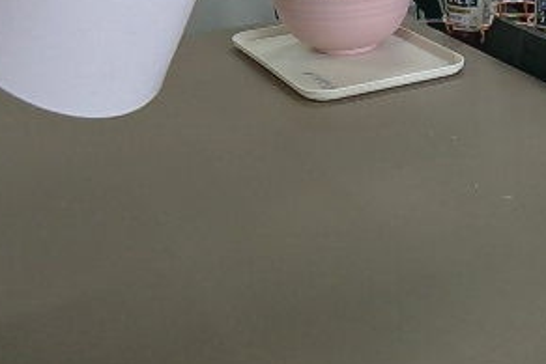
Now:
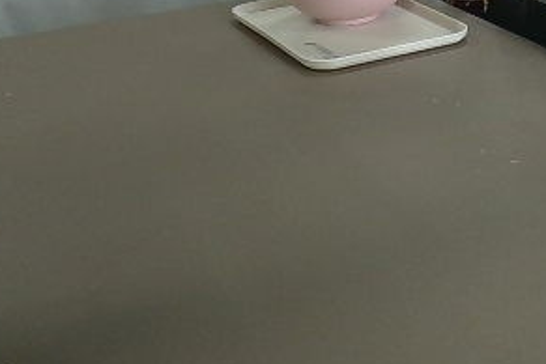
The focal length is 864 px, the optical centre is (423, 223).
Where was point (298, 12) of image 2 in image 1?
[297, 41]
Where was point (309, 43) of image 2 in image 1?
[307, 73]
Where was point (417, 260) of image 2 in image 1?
[408, 297]
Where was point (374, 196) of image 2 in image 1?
[368, 231]
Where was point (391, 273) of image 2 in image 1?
[382, 310]
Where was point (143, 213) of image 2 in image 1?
[138, 245]
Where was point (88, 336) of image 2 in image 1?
out of view
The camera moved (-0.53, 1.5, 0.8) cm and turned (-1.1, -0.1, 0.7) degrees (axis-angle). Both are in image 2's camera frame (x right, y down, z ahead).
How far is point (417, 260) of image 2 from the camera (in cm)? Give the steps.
Match in image 1: (408, 297)
Lens distortion: small
With the camera's turn undone = (408, 297) rotated by (1.1, 0.1, -0.7) degrees = (410, 280)
Disparity in y = 280 - 260 = 20 px
Pixels from centre = 280 - 223 = 57 px
Depth = (focal length * move down - pixels from centre * move ahead) / disparity = (864 * 1.5 - 57 * 0.8) / 20 = (1296 - 45.6) / 20 = 1250.4 / 20 = 62.5 cm
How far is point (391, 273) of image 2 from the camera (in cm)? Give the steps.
Match in image 1: (382, 310)
Lens distortion: small
With the camera's turn undone = (382, 310) rotated by (1.1, 0.1, -0.7) degrees = (385, 294)
Disparity in y = 294 - 273 = 21 px
Pixels from centre = 294 - 223 = 71 px
Depth = (focal length * move down - pixels from centre * move ahead) / disparity = (864 * 1.5 - 71 * 0.8) / 21 = (1296 - 56.8) / 21 = 1239.2 / 21 = 59.0 cm
